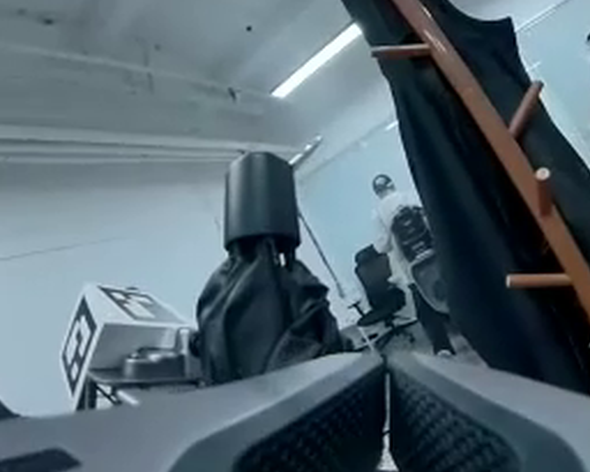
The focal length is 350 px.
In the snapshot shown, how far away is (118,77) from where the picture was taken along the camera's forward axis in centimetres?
293.7

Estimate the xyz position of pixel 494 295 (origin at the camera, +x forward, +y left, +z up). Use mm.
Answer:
(483, -303, -102)

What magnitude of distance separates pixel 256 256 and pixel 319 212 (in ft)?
14.99

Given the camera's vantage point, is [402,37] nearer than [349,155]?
Yes

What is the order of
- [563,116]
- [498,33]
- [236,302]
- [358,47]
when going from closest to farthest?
[236,302], [498,33], [563,116], [358,47]

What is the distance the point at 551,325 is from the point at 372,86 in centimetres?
417.4

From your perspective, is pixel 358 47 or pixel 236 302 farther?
pixel 358 47

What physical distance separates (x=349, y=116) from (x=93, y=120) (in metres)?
2.89

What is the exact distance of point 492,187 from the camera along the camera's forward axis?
44.3cm

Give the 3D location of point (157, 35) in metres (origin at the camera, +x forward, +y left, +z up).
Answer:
(3.063, 1.400, 1.837)

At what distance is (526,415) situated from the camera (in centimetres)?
6.3

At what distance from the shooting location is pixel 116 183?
3110mm

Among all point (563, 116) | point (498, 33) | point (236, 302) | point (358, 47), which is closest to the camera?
point (236, 302)

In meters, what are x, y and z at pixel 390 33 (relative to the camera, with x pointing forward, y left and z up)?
(0.487, -0.140, 0.326)

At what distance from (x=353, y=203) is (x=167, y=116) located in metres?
2.38

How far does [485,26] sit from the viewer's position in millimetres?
439

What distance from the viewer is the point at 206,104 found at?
3.87 metres

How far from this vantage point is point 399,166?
13.026 ft

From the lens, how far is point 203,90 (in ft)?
11.96

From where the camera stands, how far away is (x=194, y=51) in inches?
136.46

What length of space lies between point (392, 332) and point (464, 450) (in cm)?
402.7

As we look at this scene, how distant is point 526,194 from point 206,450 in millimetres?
464
